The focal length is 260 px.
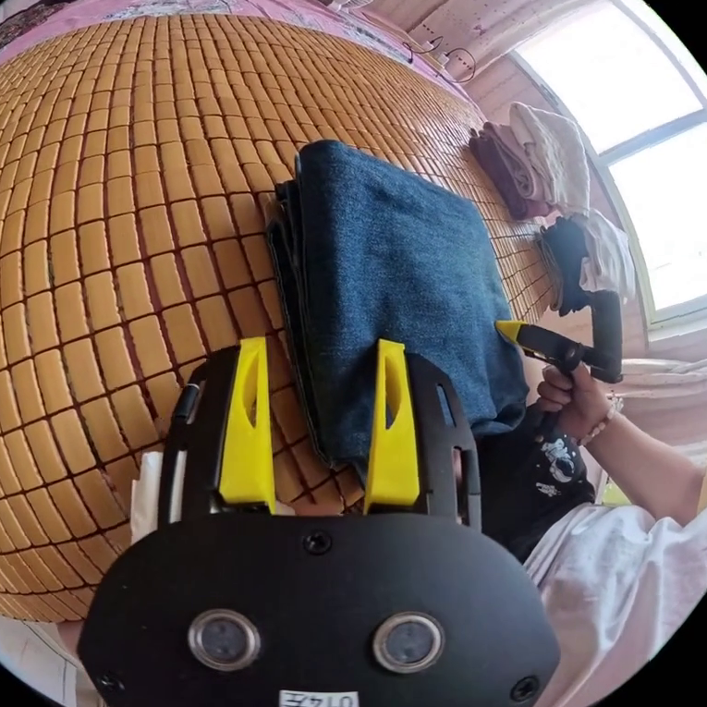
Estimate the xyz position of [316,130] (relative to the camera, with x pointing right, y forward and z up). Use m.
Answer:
(-0.043, 0.270, 0.301)

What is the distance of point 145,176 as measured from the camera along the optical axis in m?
0.145

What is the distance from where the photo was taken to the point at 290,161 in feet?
0.775

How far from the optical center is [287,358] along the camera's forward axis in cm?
20.6

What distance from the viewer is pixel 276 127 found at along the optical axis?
0.772ft

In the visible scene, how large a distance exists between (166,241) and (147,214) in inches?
1.27

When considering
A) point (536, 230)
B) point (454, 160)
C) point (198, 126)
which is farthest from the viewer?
point (536, 230)

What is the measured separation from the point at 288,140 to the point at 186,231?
0.187 m

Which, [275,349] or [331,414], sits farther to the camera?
[275,349]

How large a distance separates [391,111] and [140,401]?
621 millimetres

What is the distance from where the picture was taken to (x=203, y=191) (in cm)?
17.6

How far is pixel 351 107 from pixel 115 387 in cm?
51.2

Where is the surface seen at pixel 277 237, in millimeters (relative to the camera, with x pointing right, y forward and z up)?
(-65, 204, 101)

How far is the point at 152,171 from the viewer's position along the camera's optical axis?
0.492 ft

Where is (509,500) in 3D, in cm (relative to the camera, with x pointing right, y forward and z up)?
(23.3, 31.3, -21.6)

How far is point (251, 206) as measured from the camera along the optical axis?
20.1 cm

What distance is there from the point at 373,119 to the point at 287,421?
49.9 centimetres

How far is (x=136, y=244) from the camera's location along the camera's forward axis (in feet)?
0.469

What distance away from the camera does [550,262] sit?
714 mm

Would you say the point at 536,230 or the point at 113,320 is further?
the point at 536,230

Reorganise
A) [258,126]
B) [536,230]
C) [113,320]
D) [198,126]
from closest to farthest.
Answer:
1. [113,320]
2. [198,126]
3. [258,126]
4. [536,230]

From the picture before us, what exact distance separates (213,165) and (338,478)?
1.034 feet
